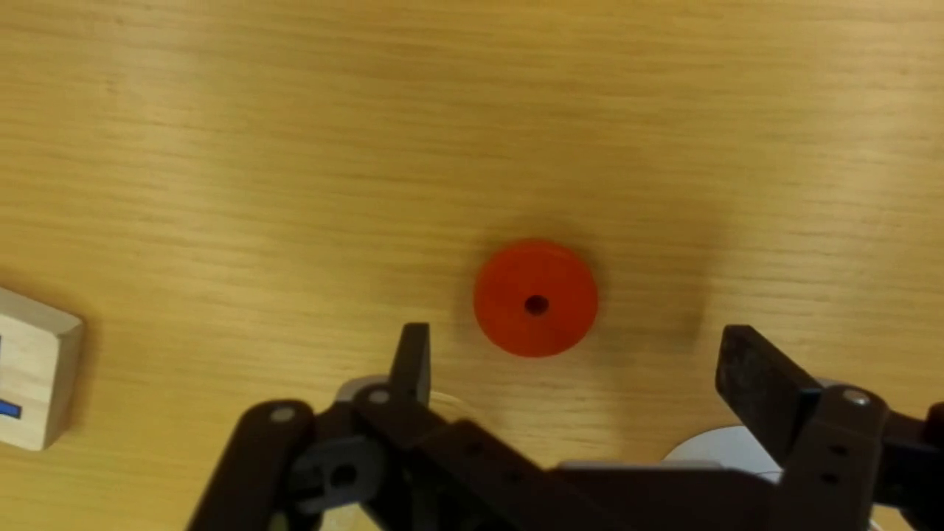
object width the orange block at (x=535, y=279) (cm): 3.7
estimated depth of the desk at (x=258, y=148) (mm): 157
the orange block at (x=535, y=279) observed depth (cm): 15.8
